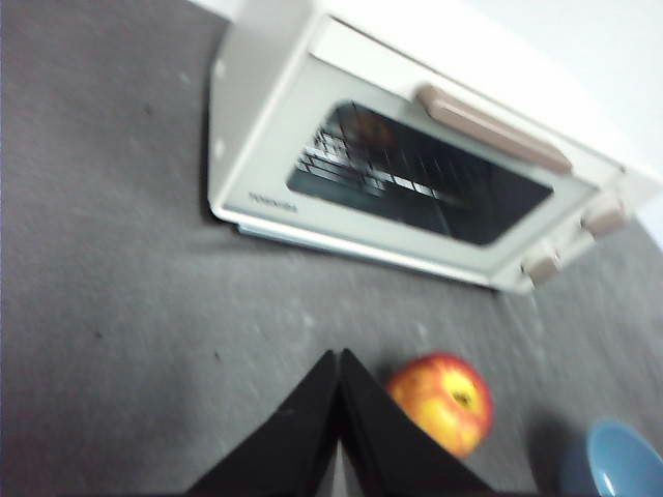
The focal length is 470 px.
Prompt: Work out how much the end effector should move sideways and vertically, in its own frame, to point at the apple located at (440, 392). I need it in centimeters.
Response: Right by 6.9 centimeters / down by 13.6 centimeters.

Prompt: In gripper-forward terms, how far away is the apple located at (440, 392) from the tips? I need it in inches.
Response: 6.5 inches.

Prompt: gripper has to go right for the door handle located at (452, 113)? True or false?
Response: True.

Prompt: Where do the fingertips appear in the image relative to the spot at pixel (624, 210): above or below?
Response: Below.

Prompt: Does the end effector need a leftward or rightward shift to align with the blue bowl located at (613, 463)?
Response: Right.

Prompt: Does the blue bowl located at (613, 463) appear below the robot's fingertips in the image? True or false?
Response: True.

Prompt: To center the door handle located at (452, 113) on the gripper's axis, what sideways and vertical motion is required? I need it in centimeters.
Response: Right by 6.9 centimeters / up by 4.7 centimeters.

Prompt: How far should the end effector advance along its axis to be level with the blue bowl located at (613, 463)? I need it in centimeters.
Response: 22.8 centimeters.

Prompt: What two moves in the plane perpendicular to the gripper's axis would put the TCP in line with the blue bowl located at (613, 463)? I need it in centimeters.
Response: Right by 24.9 centimeters / down by 26.2 centimeters.

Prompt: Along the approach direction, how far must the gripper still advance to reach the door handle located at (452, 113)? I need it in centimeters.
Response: 20.0 centimeters.

